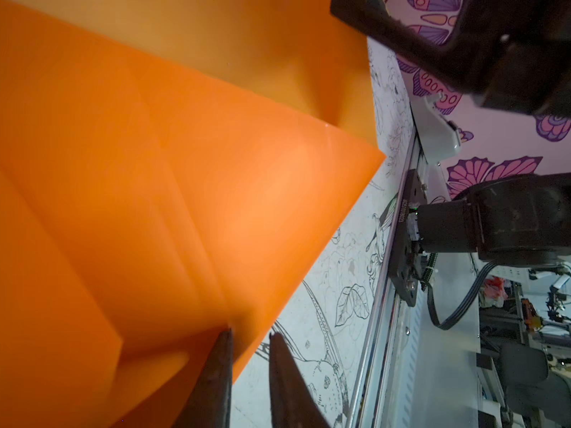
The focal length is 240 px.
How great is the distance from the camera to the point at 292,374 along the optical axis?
0.234 ft

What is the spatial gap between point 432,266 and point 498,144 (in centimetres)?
31.3

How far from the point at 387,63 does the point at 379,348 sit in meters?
0.394

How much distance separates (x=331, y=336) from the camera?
0.204m

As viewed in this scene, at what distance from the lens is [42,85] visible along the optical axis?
0.052 m

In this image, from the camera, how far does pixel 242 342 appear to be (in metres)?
0.129

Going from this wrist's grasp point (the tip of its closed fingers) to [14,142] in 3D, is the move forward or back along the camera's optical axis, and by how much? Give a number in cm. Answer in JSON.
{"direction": "back", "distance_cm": 4.5}

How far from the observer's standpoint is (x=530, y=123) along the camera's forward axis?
51.5cm

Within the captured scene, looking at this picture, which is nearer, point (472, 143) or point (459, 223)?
point (459, 223)

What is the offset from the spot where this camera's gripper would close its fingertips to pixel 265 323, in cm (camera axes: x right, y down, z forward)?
(0.2, 1.1, 4.9)

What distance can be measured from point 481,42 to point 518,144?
1.891 ft

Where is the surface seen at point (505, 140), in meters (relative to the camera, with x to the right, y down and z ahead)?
(0.428, -0.137, 0.546)

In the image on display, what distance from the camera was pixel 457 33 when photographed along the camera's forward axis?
0.363 feet

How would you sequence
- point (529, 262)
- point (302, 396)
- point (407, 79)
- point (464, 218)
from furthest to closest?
1. point (407, 79)
2. point (464, 218)
3. point (529, 262)
4. point (302, 396)

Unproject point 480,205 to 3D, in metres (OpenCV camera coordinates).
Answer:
(0.218, -0.010, 0.311)

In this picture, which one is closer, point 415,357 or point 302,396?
point 302,396

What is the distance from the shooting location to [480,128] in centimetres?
54.7

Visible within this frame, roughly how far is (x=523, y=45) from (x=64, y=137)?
14.7cm

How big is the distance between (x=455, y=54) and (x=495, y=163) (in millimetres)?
597

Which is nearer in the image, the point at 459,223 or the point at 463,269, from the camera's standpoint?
the point at 459,223

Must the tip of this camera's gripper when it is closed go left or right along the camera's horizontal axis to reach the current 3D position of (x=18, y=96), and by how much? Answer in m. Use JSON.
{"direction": "left", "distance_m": 0.050}

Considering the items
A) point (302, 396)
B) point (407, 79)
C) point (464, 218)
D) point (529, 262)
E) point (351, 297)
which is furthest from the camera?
point (407, 79)

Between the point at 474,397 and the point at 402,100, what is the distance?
585 millimetres

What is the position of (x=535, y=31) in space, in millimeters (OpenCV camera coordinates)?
(88, -61, 99)

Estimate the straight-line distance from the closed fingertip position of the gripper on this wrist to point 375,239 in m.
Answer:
0.231

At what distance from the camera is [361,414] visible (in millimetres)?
226

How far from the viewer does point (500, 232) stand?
29.0 centimetres
